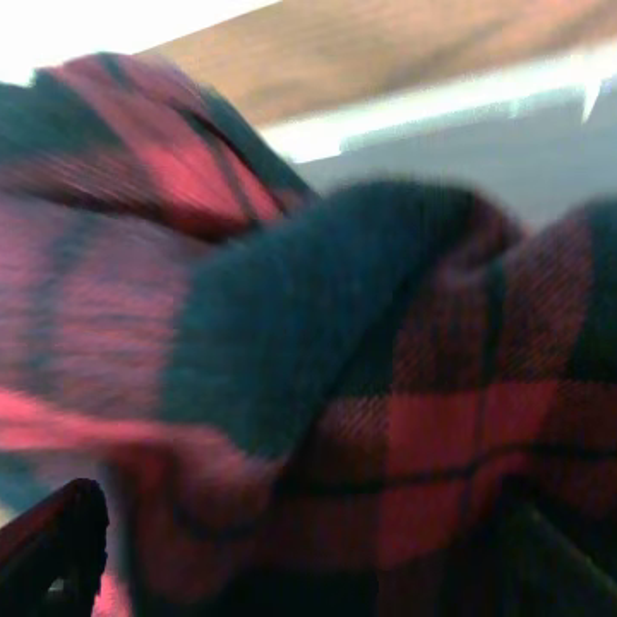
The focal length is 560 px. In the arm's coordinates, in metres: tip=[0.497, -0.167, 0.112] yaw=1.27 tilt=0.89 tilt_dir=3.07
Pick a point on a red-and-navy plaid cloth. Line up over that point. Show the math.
Red-and-navy plaid cloth: pixel (319, 360)
Going straight down, the gripper lands at: (281, 506)
Offset right in the picture: about 0.012 m
Offset up in the picture: about 0.017 m
Picture right, in the arm's axes = (cos(yaw), sin(yaw)) = (cos(1.27), sin(1.27)) = (0.296, 0.955)
Picture up, in the arm's axes = (-sin(yaw), cos(yaw)) = (-0.955, 0.296)
Move = offset right * picture right + offset up * picture up = 0.012 * (0.296, 0.955) + 0.017 * (-0.955, 0.296) = (-0.013, 0.016) m
Goal = tip + move = (0.497, -0.167) + (-0.013, 0.016) = (0.484, -0.151) m
Distance to move = sqrt((-0.013)^2 + 0.016^2) = 0.021 m
Lined up to begin with (within 0.02 m)? 0.021 >= 0.02, so no
